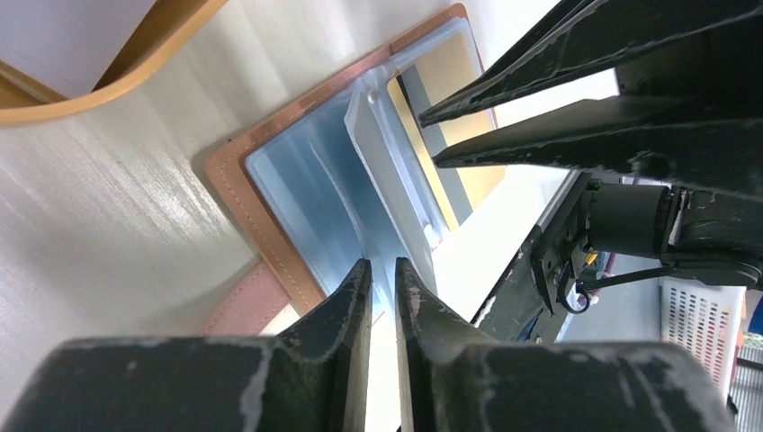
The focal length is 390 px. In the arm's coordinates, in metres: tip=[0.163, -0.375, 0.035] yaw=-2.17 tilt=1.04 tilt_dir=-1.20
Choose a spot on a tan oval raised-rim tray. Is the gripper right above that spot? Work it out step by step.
Tan oval raised-rim tray: pixel (163, 42)
Where the gripper would land: (340, 256)
Offset right in the image ≈ -0.077 m
Offset up in the image ≈ 0.060 m
Image right, in the arm's axes = (cos(yaw), sin(yaw)) = (cos(-2.17), sin(-2.17)) = (-0.564, -0.826)
Image up, in the arm's axes = (-sin(yaw), cos(yaw)) = (0.826, -0.564)
Move = offset right × image right + offset up × image up = -0.077 × (-0.564, -0.826) + 0.060 × (0.826, -0.564) = (0.093, 0.030) m
Target = tip + move = (0.163, -0.375) + (0.093, 0.030) = (0.256, -0.345) m
Distance to move = √(0.093² + 0.030²) = 0.098 m
Lined up (within 0.02 m)? 0.098 ≥ 0.02, so no
